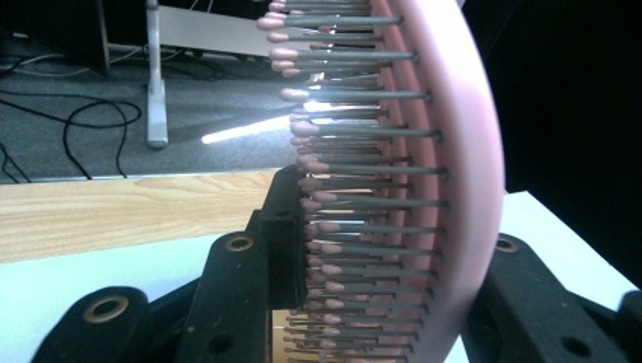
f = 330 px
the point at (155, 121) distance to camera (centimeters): 130.0
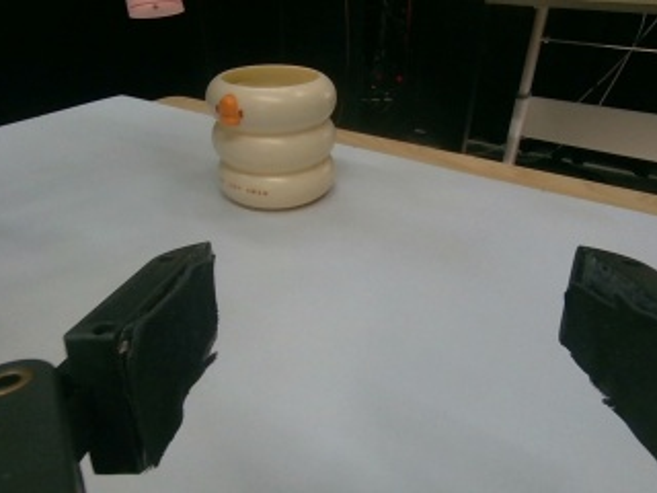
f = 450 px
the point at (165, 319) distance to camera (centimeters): 7.4
